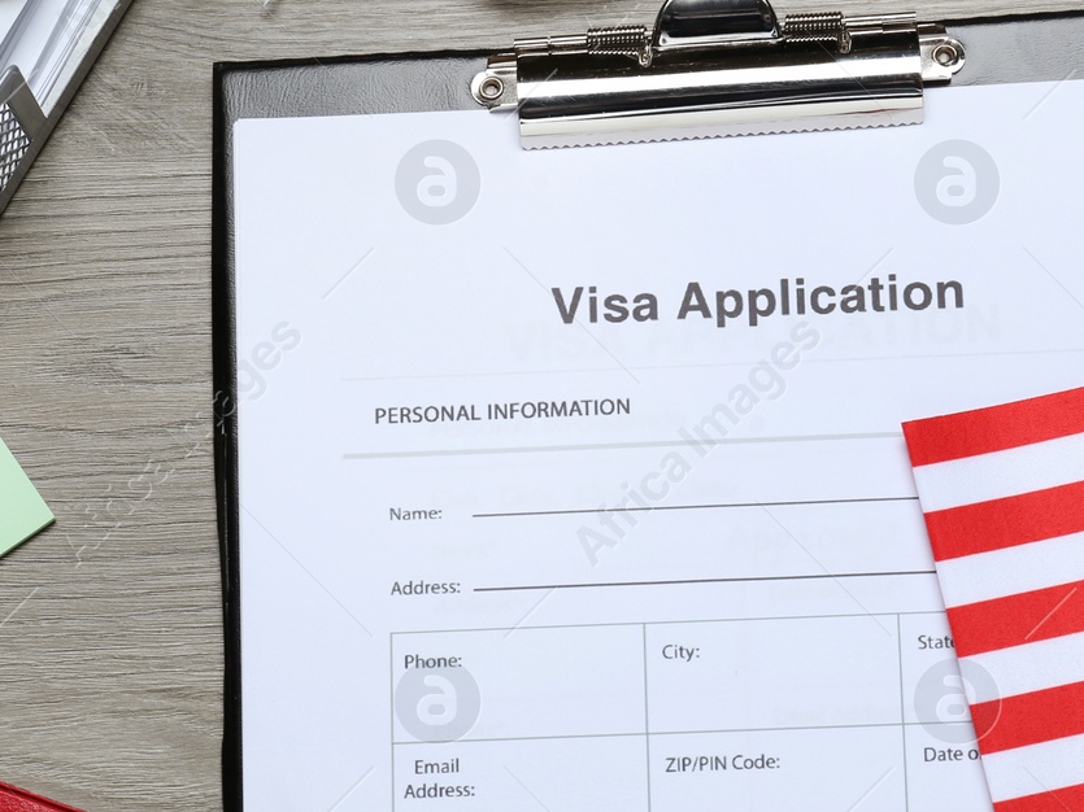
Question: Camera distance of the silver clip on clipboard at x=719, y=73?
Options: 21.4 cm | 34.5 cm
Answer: 34.5 cm

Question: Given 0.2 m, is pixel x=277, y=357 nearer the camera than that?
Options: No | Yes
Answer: No

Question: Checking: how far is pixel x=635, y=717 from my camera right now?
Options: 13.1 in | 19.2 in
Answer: 13.1 in

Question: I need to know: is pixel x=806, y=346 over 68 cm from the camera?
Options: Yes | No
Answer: No

